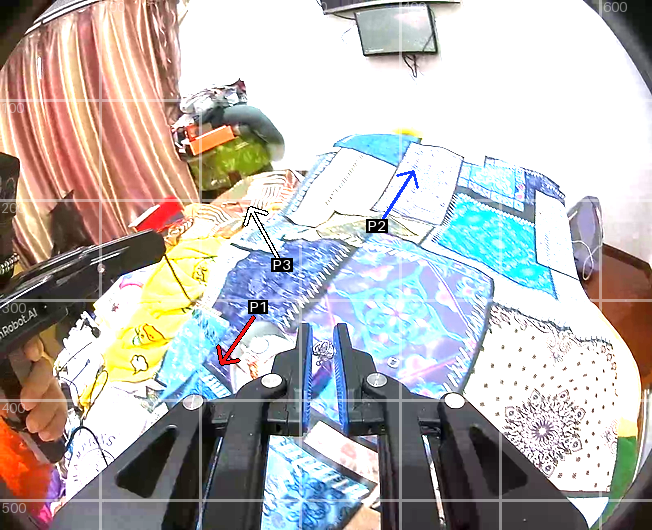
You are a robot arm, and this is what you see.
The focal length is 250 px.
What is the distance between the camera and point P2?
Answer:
approx. 60.5 cm
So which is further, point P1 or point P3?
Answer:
point P3
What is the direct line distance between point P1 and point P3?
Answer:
approx. 81.3 cm
